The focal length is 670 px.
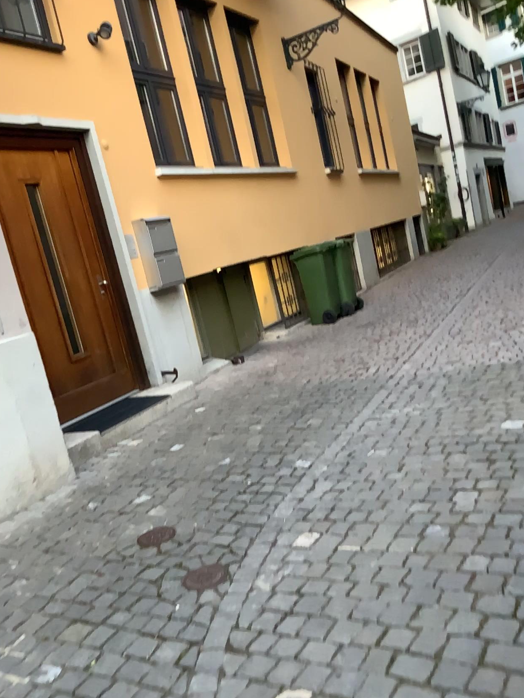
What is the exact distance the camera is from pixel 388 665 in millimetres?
1970

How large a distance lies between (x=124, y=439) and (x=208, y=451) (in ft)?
2.92

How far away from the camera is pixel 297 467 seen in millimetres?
3823

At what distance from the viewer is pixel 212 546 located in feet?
9.94

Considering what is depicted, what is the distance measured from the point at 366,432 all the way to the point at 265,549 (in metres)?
1.44

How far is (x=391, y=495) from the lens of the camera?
312 centimetres

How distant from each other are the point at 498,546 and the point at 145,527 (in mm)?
1714

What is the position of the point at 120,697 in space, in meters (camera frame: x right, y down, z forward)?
(-0.45, 1.10, 2.11)

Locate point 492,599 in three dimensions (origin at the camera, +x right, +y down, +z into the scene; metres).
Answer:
(0.74, 0.80, 2.15)

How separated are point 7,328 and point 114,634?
2138 millimetres

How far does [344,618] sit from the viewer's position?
225 centimetres

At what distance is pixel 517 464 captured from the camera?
3084mm

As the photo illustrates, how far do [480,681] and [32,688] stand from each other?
1.44 metres

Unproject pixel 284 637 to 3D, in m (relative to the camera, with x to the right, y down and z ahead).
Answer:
(0.08, 0.96, 2.23)

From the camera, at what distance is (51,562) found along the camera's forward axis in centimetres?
313

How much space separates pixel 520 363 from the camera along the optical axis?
4.68m

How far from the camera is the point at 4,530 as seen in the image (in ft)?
11.8

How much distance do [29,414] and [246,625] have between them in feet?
7.35
